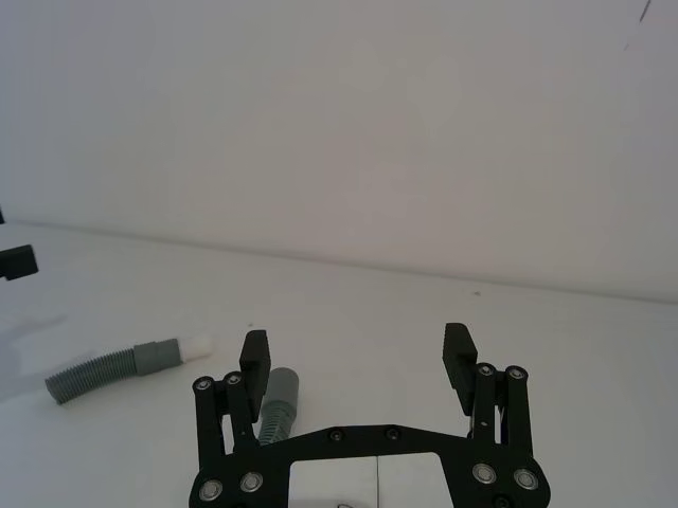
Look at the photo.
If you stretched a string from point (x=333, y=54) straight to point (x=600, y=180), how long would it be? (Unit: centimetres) Roughly 38.5 centimeters in a straight line.
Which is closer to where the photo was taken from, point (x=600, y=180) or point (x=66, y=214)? Point (x=600, y=180), I think.
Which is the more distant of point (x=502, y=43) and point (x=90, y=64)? It's point (x=90, y=64).
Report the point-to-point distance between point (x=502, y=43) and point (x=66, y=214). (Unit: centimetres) Around 74.2 centimeters.
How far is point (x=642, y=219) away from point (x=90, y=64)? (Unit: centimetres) Roughly 80.1 centimeters in a straight line.
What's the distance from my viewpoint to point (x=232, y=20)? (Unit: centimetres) Looks like 52.0 centimeters.
